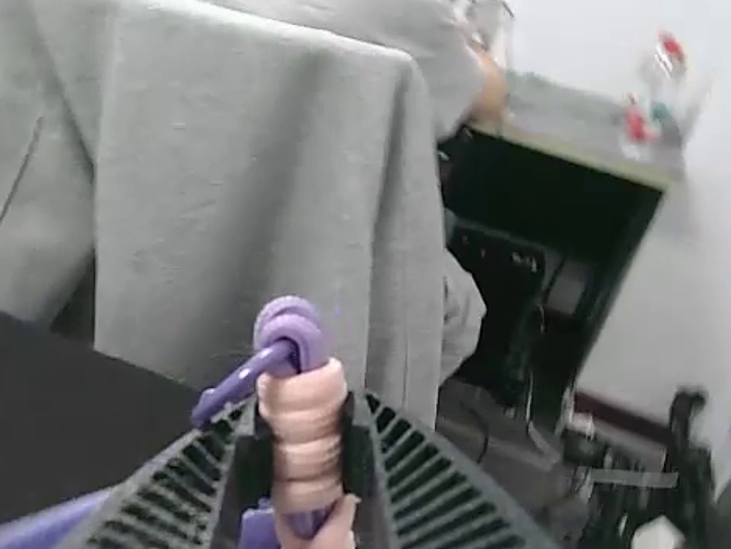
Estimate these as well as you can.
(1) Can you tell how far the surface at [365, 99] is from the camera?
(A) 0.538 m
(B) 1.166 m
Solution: A
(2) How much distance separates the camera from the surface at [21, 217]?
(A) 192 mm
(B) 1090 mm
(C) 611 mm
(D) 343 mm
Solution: C
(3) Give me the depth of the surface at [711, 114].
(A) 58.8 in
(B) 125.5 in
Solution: A
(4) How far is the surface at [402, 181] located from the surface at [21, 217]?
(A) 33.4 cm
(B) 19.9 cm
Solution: A
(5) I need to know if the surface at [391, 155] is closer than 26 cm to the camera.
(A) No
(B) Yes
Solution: A
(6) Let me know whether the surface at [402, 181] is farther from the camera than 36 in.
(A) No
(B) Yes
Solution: A
